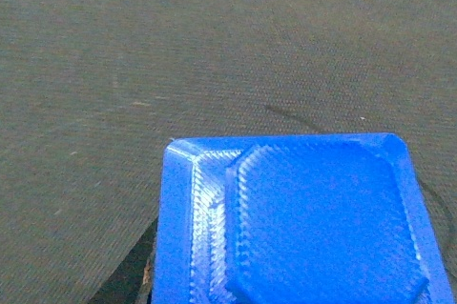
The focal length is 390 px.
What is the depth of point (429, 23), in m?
0.229
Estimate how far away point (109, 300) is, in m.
0.064
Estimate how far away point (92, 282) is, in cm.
14.3
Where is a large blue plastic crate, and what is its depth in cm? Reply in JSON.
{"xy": [298, 246], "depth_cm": 5.7}
